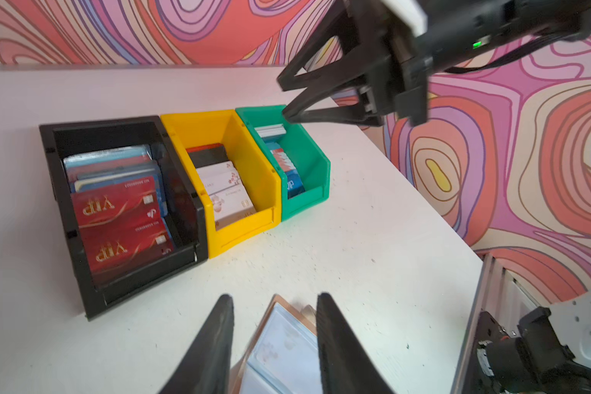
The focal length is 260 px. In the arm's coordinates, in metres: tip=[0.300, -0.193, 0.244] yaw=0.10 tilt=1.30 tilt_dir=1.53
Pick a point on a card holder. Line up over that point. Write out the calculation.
Card holder: at (283, 343)
Spot straight below the gripper: (164, 391)
Gap right in the picture ≈ 0.120 m
Gap up in the picture ≈ 0.046 m
Picture right, in the arm's axes = (cos(yaw), sin(yaw)) = (cos(0.10), sin(0.10)) = (0.995, 0.100)
Picture up, in the arm's axes = (-sin(yaw), cos(yaw)) = (-0.100, 0.995)
Move = gap right × picture right + gap up × picture up = 0.120 × (0.995, 0.100) + 0.046 × (-0.100, 0.995) = (0.115, 0.058) m
Goal = tip + move = (0.300, -0.193) + (0.115, 0.058) = (0.415, -0.135) m
Distance to move = √(0.115² + 0.058²) = 0.129 m
Lined up before moving (within 0.02 m)? 0.129 ≥ 0.02, so no
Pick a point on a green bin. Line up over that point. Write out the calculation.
Green bin: at (306, 160)
Spot straight below the gripper: (164, 391)
Gap right in the picture ≈ 0.154 m
Gap up in the picture ≈ 0.313 m
Picture right, in the arm's axes = (cos(yaw), sin(yaw)) = (cos(0.10), sin(0.10)) = (0.995, 0.100)
Picture up, in the arm's axes = (-sin(yaw), cos(yaw)) = (-0.100, 0.995)
Move = gap right × picture right + gap up × picture up = 0.154 × (0.995, 0.100) + 0.313 × (-0.100, 0.995) = (0.122, 0.327) m
Goal = tip + move = (0.300, -0.193) + (0.122, 0.327) = (0.422, 0.134) m
Distance to move = √(0.122² + 0.327²) = 0.349 m
Lined up before moving (within 0.02 m)? 0.349 ≥ 0.02, so no
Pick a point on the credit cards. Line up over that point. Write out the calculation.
Credit cards: at (119, 215)
Spot straight below the gripper: (164, 391)
Gap right in the picture ≈ -0.098 m
Gap up in the picture ≈ 0.145 m
Picture right, in the arm's axes = (cos(yaw), sin(yaw)) = (cos(0.10), sin(0.10)) = (0.995, 0.100)
Picture up, in the arm's axes = (-sin(yaw), cos(yaw)) = (-0.100, 0.995)
Move = gap right × picture right + gap up × picture up = -0.098 × (0.995, 0.100) + 0.145 × (-0.100, 0.995) = (-0.112, 0.134) m
Goal = tip + move = (0.300, -0.193) + (-0.112, 0.134) = (0.188, -0.059) m
Distance to move = √((-0.112)² + 0.134²) = 0.175 m
Lined up before moving (within 0.02 m)? 0.175 ≥ 0.02, so no
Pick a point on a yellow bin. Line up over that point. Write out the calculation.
Yellow bin: at (243, 231)
Spot straight below the gripper: (164, 391)
Gap right in the picture ≈ 0.047 m
Gap up in the picture ≈ 0.150 m
Picture right, in the arm's axes = (cos(yaw), sin(yaw)) = (cos(0.10), sin(0.10)) = (0.995, 0.100)
Picture up, in the arm's axes = (-sin(yaw), cos(yaw)) = (-0.100, 0.995)
Move = gap right × picture right + gap up × picture up = 0.047 × (0.995, 0.100) + 0.150 × (-0.100, 0.995) = (0.032, 0.154) m
Goal = tip + move = (0.300, -0.193) + (0.032, 0.154) = (0.332, -0.039) m
Distance to move = √(0.032² + 0.154²) = 0.157 m
Lined up before moving (within 0.02 m)? 0.157 ≥ 0.02, so no
